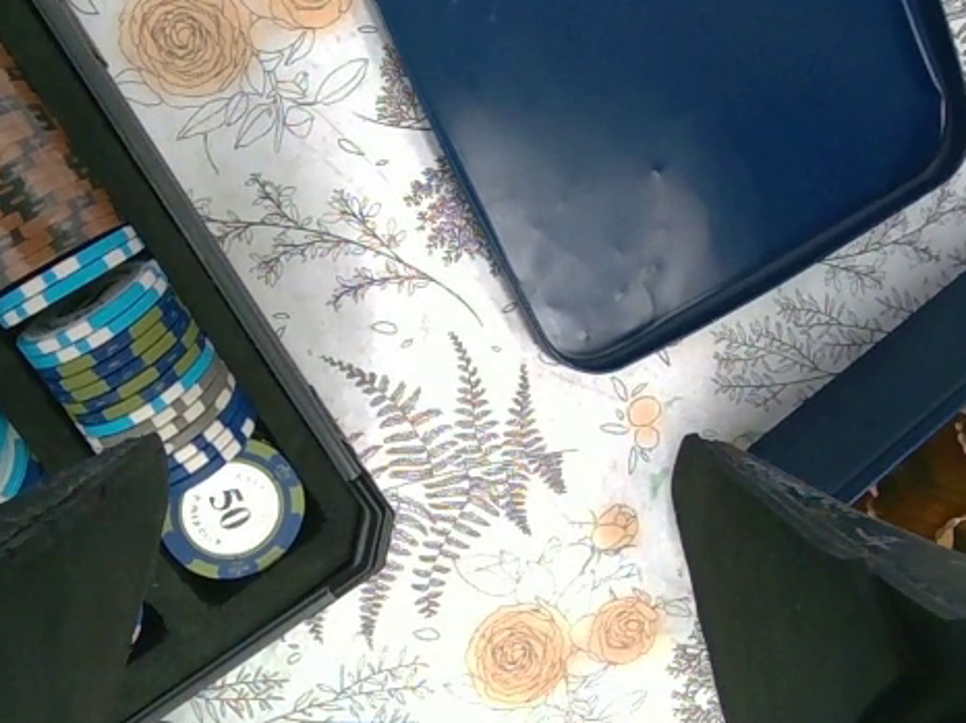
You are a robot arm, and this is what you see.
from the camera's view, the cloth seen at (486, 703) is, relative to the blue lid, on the left.
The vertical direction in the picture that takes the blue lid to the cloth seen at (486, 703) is down.
